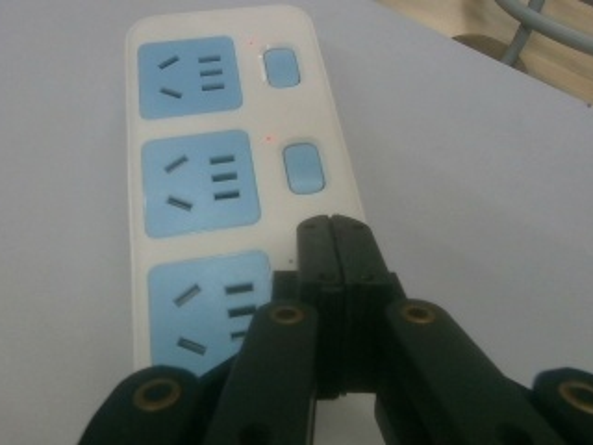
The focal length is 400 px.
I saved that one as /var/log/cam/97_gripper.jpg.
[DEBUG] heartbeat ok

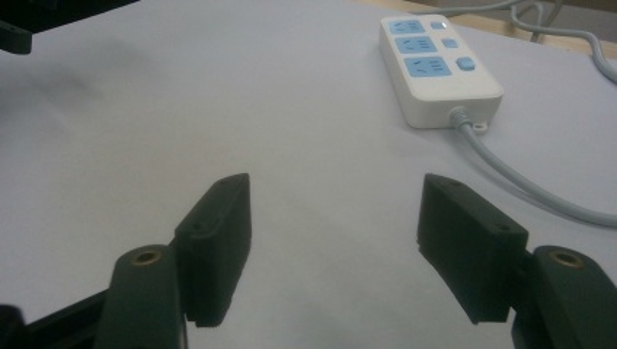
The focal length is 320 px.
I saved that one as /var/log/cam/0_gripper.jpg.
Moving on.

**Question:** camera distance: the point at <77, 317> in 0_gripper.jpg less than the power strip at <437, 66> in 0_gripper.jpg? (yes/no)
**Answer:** Yes.

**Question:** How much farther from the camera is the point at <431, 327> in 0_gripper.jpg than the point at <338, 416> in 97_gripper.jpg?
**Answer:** 0.038 metres.

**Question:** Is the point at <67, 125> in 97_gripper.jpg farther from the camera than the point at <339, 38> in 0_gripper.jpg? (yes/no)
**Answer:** No.

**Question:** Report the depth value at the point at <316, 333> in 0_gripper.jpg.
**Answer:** 0.159 metres.

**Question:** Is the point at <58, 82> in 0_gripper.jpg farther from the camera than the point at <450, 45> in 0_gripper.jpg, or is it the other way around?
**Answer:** The point at <58, 82> in 0_gripper.jpg.

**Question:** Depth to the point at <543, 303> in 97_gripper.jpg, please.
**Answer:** 0.148 metres.

